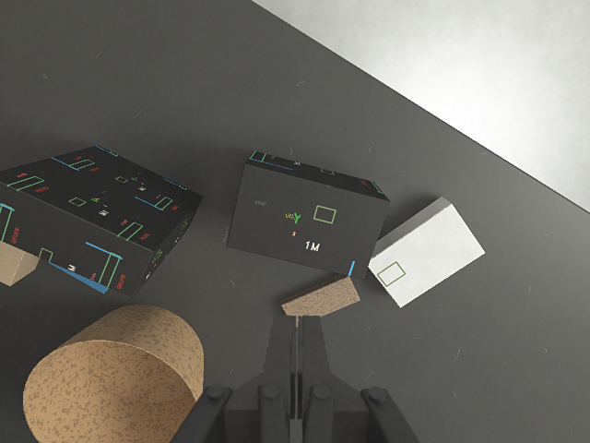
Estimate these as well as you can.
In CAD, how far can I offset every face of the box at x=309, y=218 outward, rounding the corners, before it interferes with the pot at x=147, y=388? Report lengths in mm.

133 mm

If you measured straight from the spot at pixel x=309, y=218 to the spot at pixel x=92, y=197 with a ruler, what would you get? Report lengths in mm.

185 mm

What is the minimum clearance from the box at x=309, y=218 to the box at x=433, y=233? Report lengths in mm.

12 mm

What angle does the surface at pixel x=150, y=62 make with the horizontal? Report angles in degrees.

0°

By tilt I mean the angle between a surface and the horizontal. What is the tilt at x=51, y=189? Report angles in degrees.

90°

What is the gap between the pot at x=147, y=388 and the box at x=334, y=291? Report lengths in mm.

115 mm

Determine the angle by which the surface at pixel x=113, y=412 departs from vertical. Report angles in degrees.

11°

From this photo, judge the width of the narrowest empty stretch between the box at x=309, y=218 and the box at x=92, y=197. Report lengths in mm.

44 mm

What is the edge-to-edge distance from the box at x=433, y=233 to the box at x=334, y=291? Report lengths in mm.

27 mm

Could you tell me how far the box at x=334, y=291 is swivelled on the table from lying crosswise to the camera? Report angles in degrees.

26°

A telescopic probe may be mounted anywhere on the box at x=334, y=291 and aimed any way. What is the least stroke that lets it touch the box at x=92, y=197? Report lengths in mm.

142 mm

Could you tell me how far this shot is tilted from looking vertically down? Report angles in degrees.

18°

